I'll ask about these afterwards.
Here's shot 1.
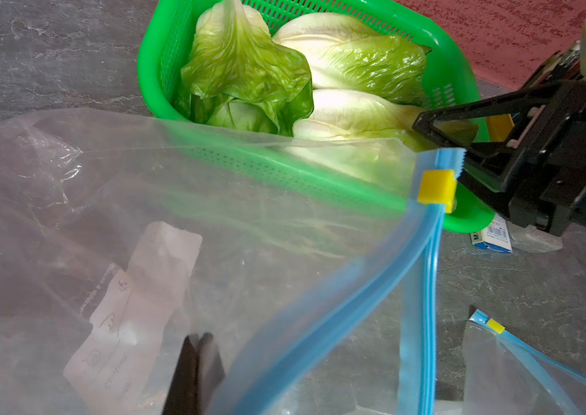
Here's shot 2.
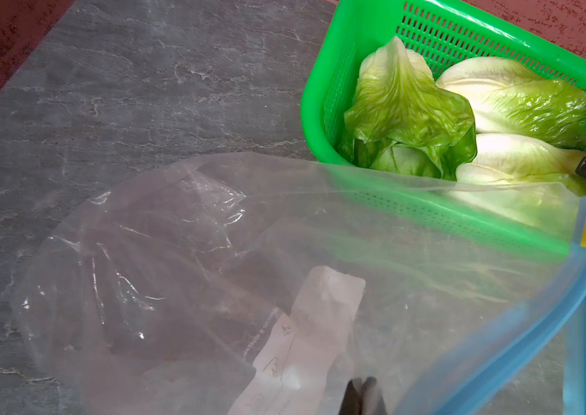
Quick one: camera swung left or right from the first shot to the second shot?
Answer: Left
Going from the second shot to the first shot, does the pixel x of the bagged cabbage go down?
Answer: Yes
